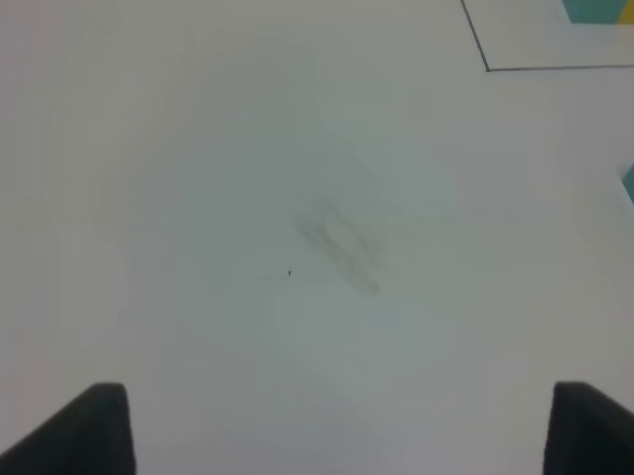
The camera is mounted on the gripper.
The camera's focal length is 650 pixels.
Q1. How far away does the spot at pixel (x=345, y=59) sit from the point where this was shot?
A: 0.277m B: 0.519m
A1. B

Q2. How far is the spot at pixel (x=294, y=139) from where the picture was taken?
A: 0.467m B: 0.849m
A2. A

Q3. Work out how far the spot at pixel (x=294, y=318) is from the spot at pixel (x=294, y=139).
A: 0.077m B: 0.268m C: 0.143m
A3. C

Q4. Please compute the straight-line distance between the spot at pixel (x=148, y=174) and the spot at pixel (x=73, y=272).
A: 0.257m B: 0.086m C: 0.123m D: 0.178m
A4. B

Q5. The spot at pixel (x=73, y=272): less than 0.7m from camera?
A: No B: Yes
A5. B

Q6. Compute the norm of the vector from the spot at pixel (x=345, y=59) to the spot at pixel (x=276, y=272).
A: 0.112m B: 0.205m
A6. B

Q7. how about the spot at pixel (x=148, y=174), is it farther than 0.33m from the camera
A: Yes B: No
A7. A

